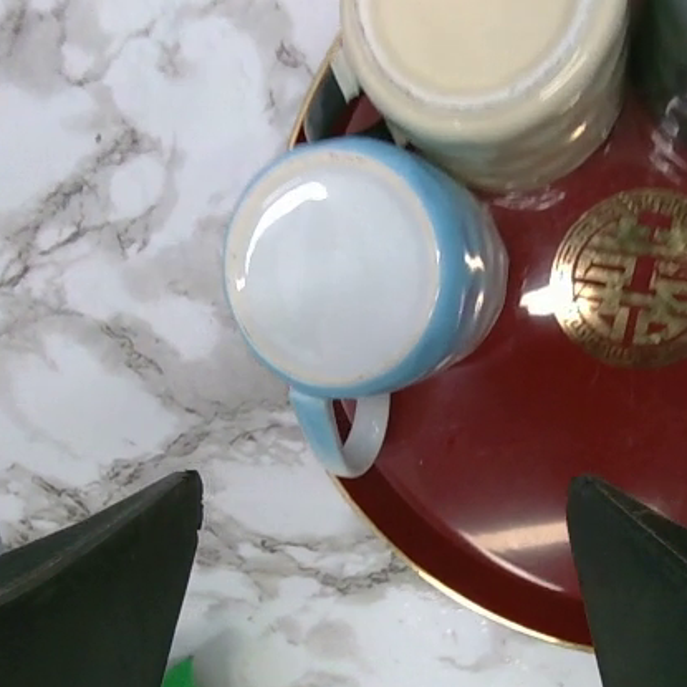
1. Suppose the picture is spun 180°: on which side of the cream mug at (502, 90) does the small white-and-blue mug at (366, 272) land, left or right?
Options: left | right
right
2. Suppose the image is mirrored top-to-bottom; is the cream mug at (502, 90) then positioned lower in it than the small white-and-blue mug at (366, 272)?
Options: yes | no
yes
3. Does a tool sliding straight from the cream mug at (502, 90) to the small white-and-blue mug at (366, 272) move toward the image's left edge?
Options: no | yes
yes
